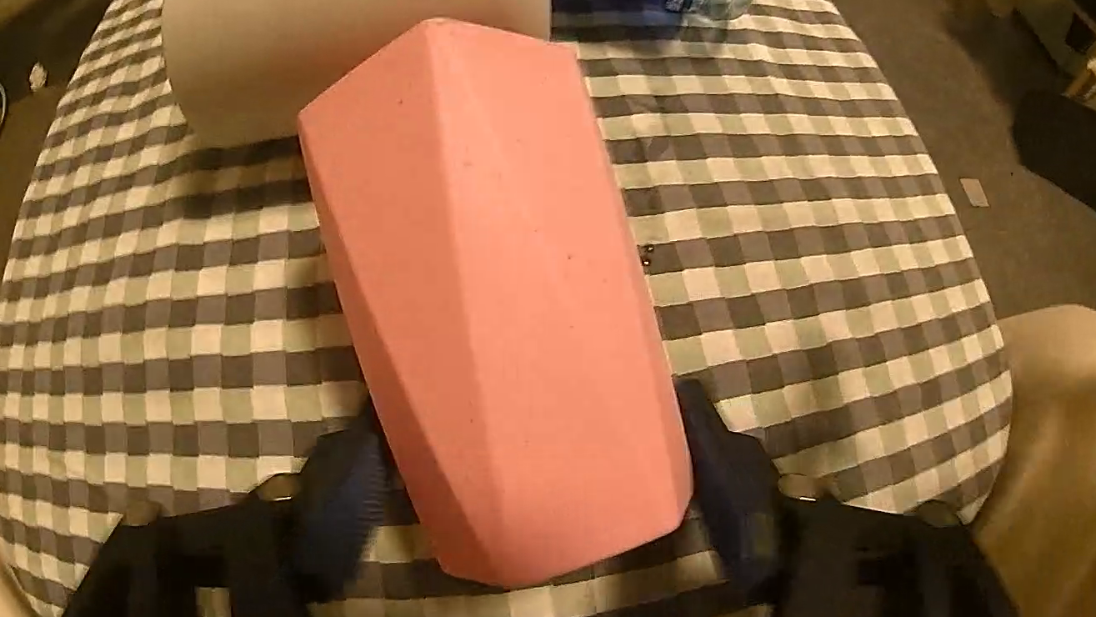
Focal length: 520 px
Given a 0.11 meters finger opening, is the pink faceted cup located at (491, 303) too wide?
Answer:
No
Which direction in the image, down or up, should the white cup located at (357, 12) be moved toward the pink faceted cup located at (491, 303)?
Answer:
down
